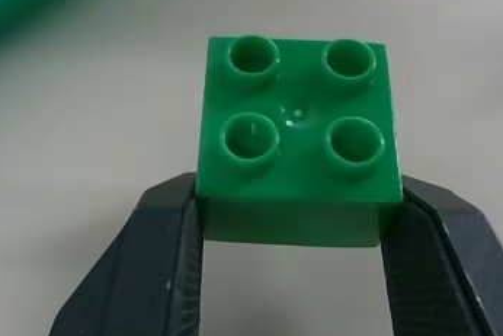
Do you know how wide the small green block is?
0.031 metres or so.
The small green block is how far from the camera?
0.093 metres from the camera.
